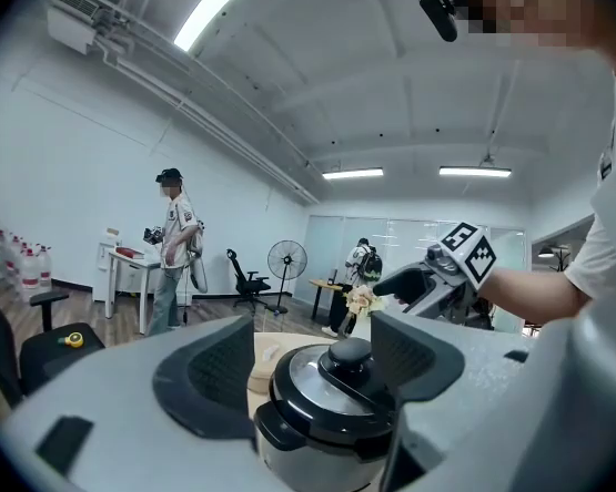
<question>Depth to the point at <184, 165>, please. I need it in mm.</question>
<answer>It's roughly 2190 mm from the lens.</answer>
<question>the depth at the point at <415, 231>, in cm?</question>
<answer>331.6 cm or so.</answer>
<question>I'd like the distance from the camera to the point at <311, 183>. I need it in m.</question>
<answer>Approximately 4.561 m.</answer>
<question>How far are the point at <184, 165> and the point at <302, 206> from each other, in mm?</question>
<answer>Somewhere around 3201 mm.</answer>
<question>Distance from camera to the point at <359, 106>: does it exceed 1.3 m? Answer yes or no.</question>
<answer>Yes</answer>
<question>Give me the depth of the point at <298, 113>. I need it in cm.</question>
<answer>Approximately 274.3 cm.</answer>
